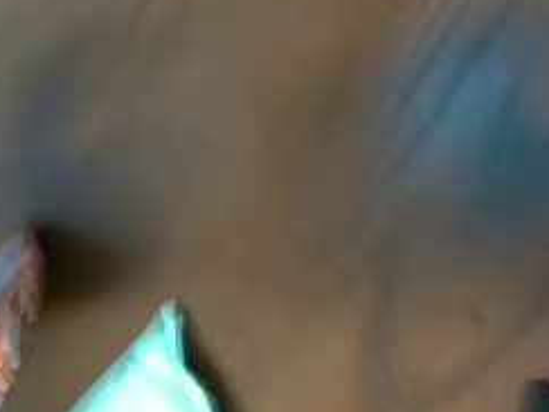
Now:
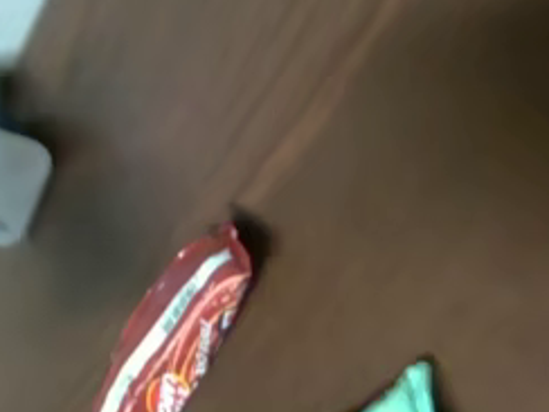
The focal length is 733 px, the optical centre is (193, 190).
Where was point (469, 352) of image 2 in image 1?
[207, 289]
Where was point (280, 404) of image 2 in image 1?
[75, 369]
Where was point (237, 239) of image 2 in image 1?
[35, 233]
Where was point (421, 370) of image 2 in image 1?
[173, 312]
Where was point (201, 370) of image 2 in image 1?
[13, 355]
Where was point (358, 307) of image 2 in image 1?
[130, 272]
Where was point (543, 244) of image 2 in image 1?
[251, 194]
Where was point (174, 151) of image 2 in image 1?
out of view
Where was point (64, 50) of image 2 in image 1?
out of view
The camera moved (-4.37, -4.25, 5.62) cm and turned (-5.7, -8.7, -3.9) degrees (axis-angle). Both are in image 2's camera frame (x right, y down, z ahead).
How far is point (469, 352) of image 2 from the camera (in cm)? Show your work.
Match in image 1: (207, 289)
Lens distortion: small
Without the rotation = (207, 289) rotated by (5.7, 8.7, 3.9) degrees = (315, 221)
Shift in x = 315 - 469 = -154 px
Pixels from centre = 315 - 193 = 122 px
Depth = (focal length * move right - pixels from centre * move ahead) / shift = (733 * (-4.37) - 122 * 5.62) / (-154) = (-3203.21 - 685.64) / (-154) = -3888.85 / (-154) = 25.3 cm
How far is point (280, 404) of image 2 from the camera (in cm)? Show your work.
Match in image 1: (75, 369)
Lens distortion: small
Without the rotation = (75, 369) rotated by (5.7, 8.7, 3.9) degrees = (179, 287)
Shift in y = 287 - 404 = -117 px
Pixels from centre = 287 - 190 = 97 px
Depth = (focal length * move down - pixels from centre * move ahead) / shift = (733 * (-4.25) - 97 * 5.62) / (-117) = (-3115.25 - 545.14) / (-117) = -3660.39 / (-117) = 31.3 cm
